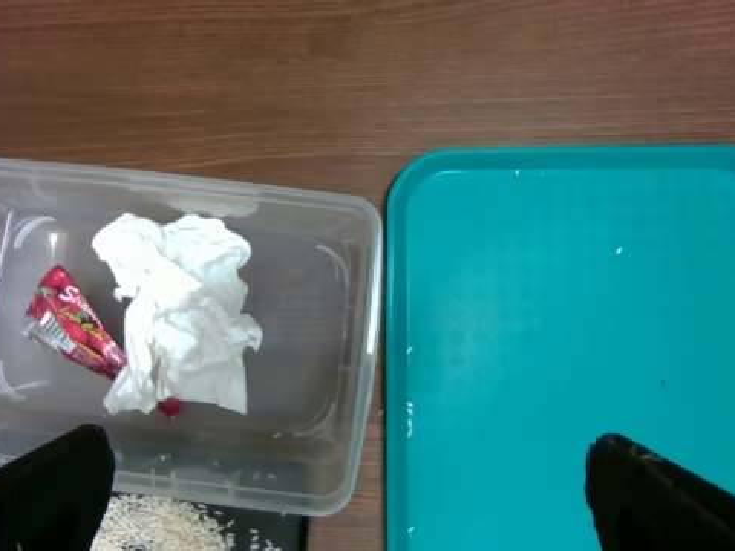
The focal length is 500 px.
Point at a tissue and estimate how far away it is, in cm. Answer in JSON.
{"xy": [175, 260], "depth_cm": 35.1}
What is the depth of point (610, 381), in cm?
37.5
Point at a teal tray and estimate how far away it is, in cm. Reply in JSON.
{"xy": [593, 265], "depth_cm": 38.4}
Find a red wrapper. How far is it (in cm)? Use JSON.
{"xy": [66, 329], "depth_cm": 35.3}
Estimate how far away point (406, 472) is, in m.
0.37
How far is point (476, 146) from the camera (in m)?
0.40
